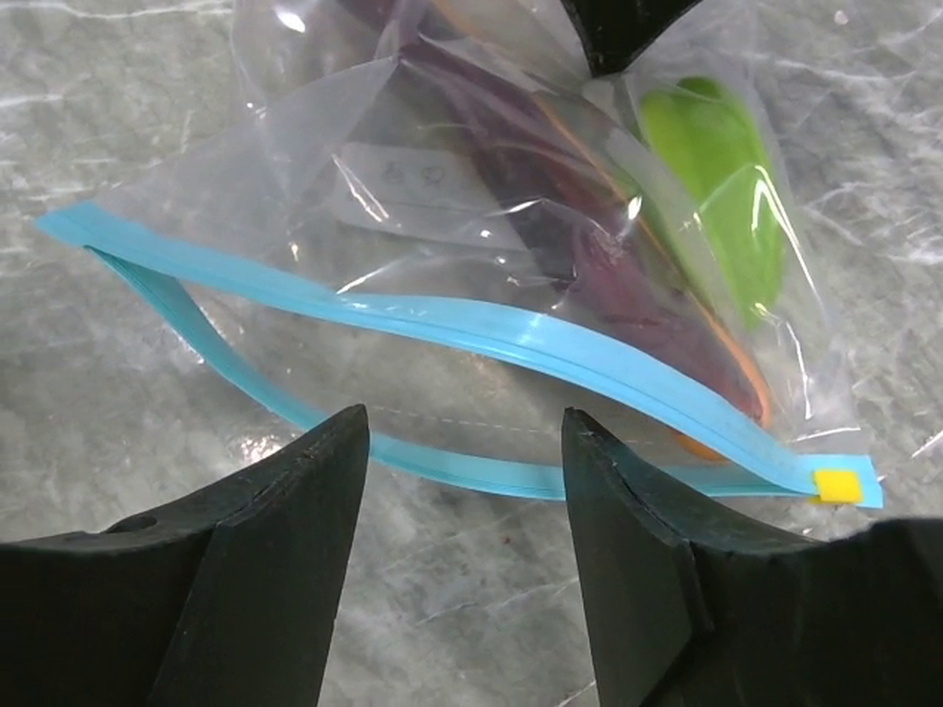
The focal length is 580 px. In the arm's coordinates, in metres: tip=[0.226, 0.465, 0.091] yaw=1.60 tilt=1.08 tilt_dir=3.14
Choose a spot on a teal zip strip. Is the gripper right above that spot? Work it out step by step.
Teal zip strip: at (442, 327)
Going straight down, the gripper lands at: (460, 438)
Gap right in the picture ≈ -0.005 m
Gap up in the picture ≈ 0.020 m
Picture right, in the arm's axes = (cos(yaw), sin(yaw)) = (cos(1.60), sin(1.60)) = (-0.029, 1.000)
Picture up, in the arm's axes = (-sin(yaw), cos(yaw)) = (-1.000, -0.029)
Move = gap right × picture right + gap up × picture up = -0.005 × (-0.029, 1.000) + 0.020 × (-1.000, -0.029) = (-0.020, -0.006) m
New position = tip + move = (0.226, 0.465) + (-0.020, -0.006) = (0.206, 0.459) m
Distance to move = √((-0.020)² + (-0.006)²) = 0.021 m
Lined up (within 0.02 m)? 0.021 ≥ 0.02, so no
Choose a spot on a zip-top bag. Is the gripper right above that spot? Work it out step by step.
Zip-top bag: at (442, 206)
Going straight down, the gripper lands at: (460, 438)
Gap right in the picture ≈ -0.008 m
Gap up in the picture ≈ 0.087 m
Picture right, in the arm's axes = (cos(yaw), sin(yaw)) = (cos(1.60), sin(1.60)) = (-0.029, 1.000)
Picture up, in the arm's axes = (-sin(yaw), cos(yaw)) = (-1.000, -0.029)
Move = gap right × picture right + gap up × picture up = -0.008 × (-0.029, 1.000) + 0.087 × (-1.000, -0.029) = (-0.087, -0.011) m
New position = tip + move = (0.226, 0.465) + (-0.087, -0.011) = (0.139, 0.454) m
Distance to move = √((-0.087)² + (-0.011)²) = 0.088 m
Lined up (within 0.02 m)? 0.088 ≥ 0.02, so no
